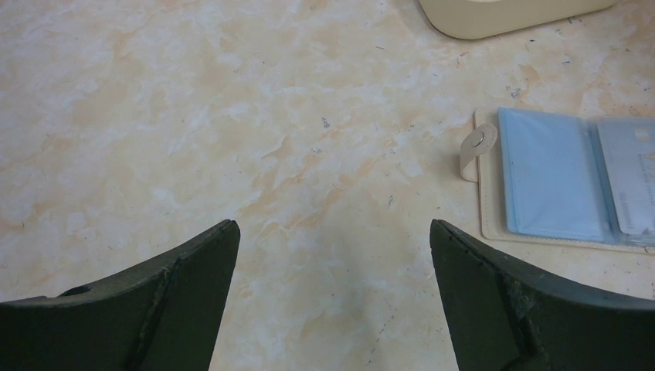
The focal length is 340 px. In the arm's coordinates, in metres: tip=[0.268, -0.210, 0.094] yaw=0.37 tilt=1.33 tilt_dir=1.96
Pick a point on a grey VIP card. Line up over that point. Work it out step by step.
Grey VIP card: at (626, 134)
Where the gripper would land: (342, 268)
Offset right in the image ≈ 0.205 m
Offset up in the image ≈ 0.088 m
Image right, in the arm's axes = (cos(yaw), sin(yaw)) = (cos(0.37), sin(0.37)) = (0.932, 0.362)
Image up, in the arm's axes = (-sin(yaw), cos(yaw)) = (-0.362, 0.932)
Move = offset right × image right + offset up × image up = 0.205 × (0.932, 0.362) + 0.088 × (-0.362, 0.932) = (0.159, 0.156) m
Goal = tip + move = (0.268, -0.210) + (0.159, 0.156) = (0.427, -0.054) m
Length of the move = √(0.159² + 0.156²) = 0.223 m
Already lined up (within 0.02 m)? 0.223 ≥ 0.02, so no
